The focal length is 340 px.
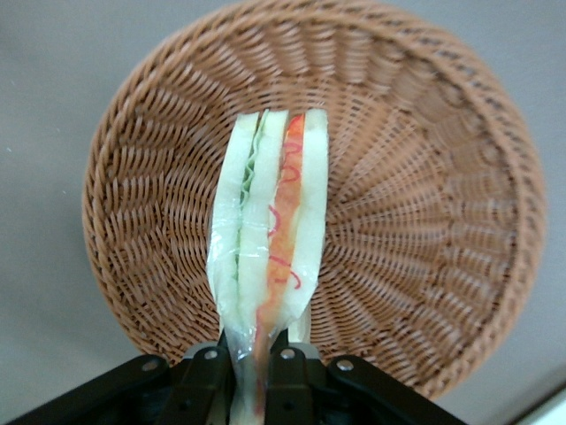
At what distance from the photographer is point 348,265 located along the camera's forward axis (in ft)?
0.866

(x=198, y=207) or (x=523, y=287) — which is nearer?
(x=523, y=287)

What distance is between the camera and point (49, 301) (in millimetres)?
318

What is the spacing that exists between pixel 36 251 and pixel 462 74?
35.5 cm

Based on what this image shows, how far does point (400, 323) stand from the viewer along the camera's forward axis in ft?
0.895

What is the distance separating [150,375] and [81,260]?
24.2cm

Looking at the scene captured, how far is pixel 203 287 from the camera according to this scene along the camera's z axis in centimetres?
28.3

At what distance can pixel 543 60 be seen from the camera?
22.7cm

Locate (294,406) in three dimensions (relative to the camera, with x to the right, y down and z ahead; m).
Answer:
(0.002, 0.047, 0.085)

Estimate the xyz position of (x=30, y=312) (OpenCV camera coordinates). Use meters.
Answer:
(-0.242, 0.090, 0.323)

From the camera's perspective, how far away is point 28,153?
27.8cm

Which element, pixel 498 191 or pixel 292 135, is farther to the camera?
pixel 498 191

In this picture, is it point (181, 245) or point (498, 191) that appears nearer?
point (498, 191)

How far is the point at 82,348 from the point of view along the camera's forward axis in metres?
0.330

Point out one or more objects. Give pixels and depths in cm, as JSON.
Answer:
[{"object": "sandwich", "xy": [270, 240], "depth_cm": 13.7}, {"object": "basket", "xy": [424, 221], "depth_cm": 24.8}]

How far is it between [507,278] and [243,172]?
7.05 inches

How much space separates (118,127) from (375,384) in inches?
7.76

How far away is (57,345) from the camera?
1.090 ft
